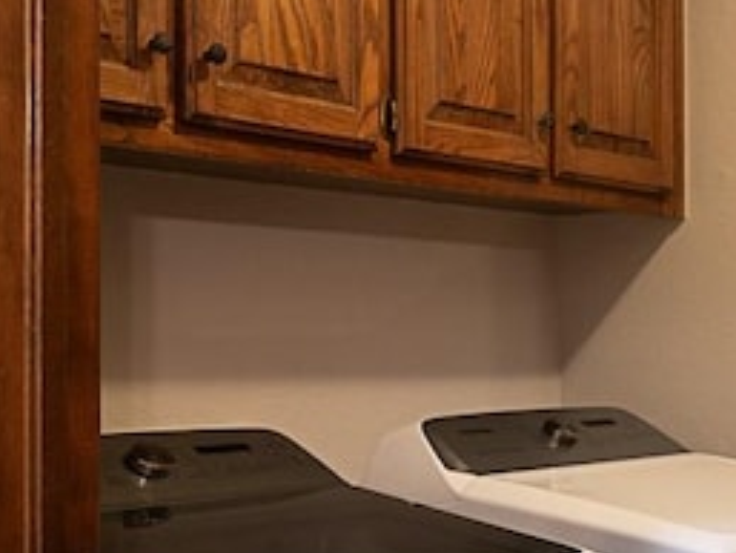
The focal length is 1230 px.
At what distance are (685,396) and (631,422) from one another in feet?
0.48

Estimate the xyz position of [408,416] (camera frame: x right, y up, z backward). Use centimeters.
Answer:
(8, -28, -239)

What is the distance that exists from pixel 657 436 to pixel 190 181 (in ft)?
3.35

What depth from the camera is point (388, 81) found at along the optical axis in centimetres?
198

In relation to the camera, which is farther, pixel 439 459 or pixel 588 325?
pixel 588 325

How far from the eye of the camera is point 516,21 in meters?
2.17

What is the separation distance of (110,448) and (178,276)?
0.37 metres

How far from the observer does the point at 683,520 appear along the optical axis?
1.68 m

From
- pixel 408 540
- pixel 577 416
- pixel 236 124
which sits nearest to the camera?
pixel 408 540

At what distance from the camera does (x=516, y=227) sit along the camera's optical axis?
2630 mm

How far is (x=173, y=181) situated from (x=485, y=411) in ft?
2.73

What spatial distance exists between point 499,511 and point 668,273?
866 millimetres

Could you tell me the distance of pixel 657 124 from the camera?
95.6 inches

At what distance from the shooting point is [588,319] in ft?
8.65

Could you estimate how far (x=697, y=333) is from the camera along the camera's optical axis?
244 cm

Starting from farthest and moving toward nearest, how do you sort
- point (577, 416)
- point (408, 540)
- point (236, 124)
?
point (577, 416) → point (236, 124) → point (408, 540)

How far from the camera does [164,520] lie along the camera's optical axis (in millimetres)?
1573

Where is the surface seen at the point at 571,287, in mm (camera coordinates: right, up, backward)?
(448, -25, -2670)

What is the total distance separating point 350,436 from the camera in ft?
7.51

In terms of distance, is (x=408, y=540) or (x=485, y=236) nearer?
(x=408, y=540)

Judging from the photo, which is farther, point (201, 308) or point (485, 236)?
point (485, 236)

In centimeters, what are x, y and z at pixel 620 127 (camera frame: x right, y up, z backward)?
(49, 29, -236)

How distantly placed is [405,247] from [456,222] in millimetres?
153
